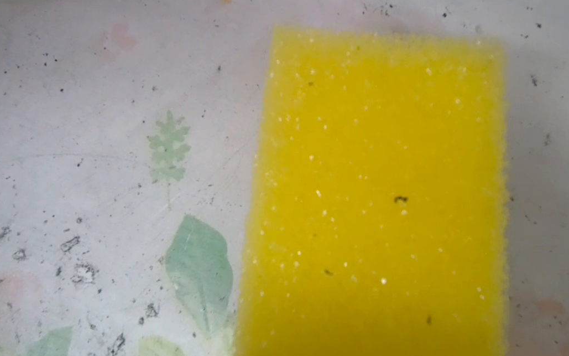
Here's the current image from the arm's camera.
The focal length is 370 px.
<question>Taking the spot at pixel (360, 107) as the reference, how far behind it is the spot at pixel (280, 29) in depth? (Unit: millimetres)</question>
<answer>That's about 109 millimeters.</answer>
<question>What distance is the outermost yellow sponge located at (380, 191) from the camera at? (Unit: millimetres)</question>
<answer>95 millimeters, roughly.</answer>
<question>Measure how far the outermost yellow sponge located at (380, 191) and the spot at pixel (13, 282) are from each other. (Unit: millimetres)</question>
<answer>That's roughly 193 millimeters.</answer>
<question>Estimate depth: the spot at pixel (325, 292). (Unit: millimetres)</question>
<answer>Looks like 92 millimeters.</answer>
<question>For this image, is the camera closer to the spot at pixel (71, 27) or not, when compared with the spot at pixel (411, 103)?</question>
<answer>Nope</answer>
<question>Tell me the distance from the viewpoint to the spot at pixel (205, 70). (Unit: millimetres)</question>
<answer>Its depth is about 213 millimeters.</answer>
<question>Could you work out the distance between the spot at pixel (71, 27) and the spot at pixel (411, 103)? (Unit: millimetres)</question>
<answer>My estimate is 207 millimeters.</answer>
